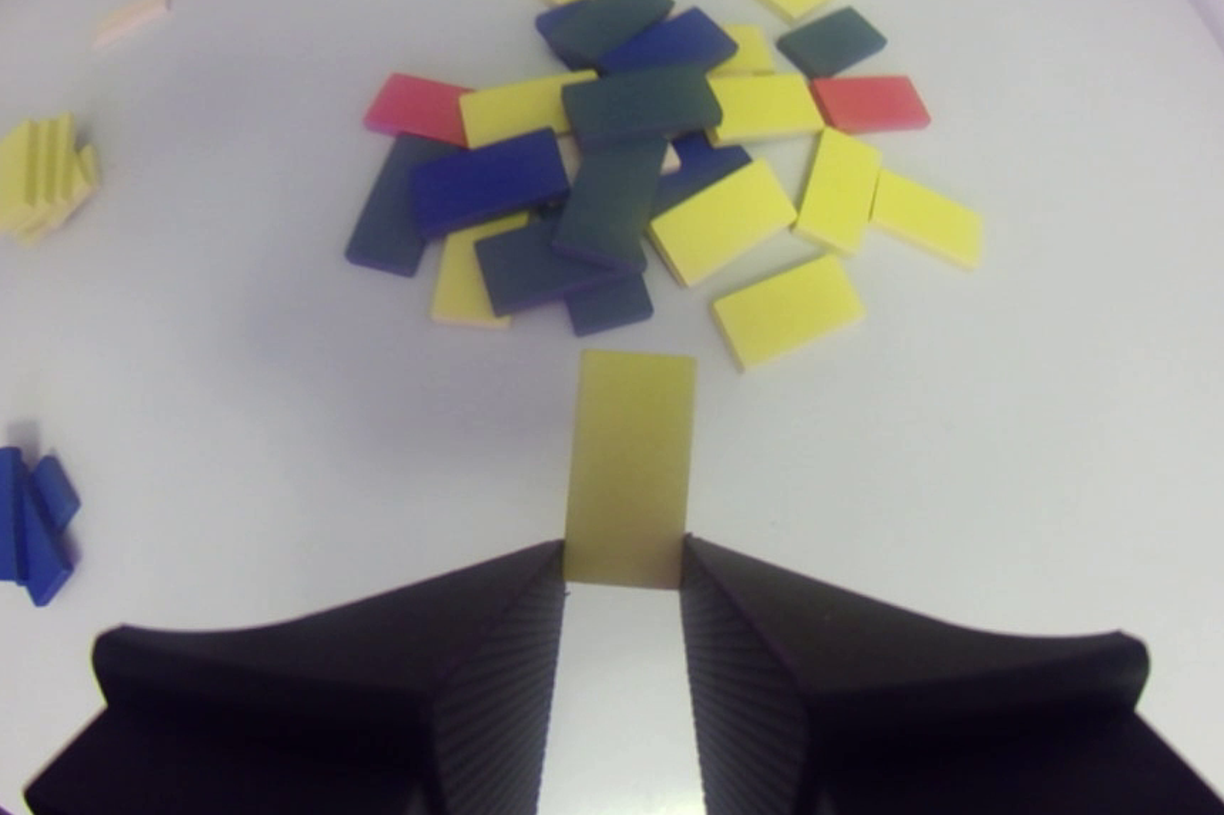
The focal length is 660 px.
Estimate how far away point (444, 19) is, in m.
0.194
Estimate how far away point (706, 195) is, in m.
0.176
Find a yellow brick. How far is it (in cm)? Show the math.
Position in the image: (632, 428)
Endpoints: (621, 583), (638, 355)
Span in pixels = sqrt((638 - 621)^2 + (583 - 355)^2) = 229 px
Actual span ≈ 4.8 cm
Distance = focal length * actual span / span in pixels = 660 * 4.8 / 229 = 13.8 cm
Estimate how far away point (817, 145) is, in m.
0.191
